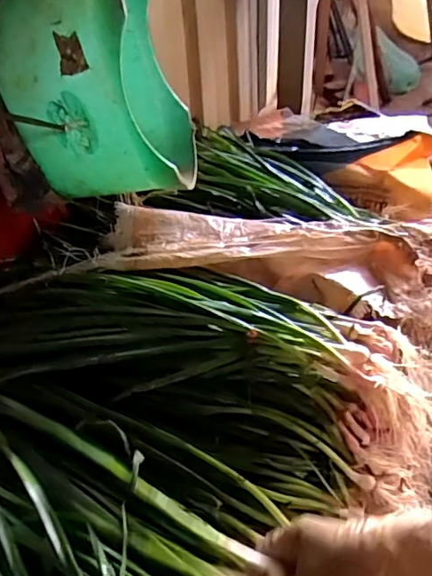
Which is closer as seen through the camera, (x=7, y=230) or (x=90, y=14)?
(x=90, y=14)

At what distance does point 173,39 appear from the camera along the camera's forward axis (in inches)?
49.47

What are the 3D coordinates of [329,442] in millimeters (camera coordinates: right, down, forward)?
(121, 166, 562)

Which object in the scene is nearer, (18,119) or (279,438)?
(279,438)

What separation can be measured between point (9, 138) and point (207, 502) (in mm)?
494

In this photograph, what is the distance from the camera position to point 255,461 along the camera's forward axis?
543mm

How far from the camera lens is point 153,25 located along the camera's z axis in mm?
1228

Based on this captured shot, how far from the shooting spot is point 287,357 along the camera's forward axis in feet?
1.876

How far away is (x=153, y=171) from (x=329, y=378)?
1.147 ft

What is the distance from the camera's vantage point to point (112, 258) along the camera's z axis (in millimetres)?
700

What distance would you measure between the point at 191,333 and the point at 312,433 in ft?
0.559

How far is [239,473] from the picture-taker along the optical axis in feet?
1.762

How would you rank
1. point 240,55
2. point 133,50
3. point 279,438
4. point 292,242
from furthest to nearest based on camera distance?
point 240,55 > point 133,50 > point 292,242 > point 279,438

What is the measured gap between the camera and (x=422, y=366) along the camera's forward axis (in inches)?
27.10

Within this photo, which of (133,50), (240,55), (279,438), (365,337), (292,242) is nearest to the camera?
(279,438)

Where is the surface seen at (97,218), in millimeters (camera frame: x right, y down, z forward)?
(-197, -113, 858)

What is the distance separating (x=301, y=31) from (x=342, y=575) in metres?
1.546

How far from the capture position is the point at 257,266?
754 millimetres

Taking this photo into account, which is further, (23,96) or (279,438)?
(23,96)

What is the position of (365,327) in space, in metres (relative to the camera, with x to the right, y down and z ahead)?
(0.176, 0.047, 0.633)

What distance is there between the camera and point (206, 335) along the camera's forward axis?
581 mm

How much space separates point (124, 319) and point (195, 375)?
0.111 meters

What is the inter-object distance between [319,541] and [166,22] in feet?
3.806
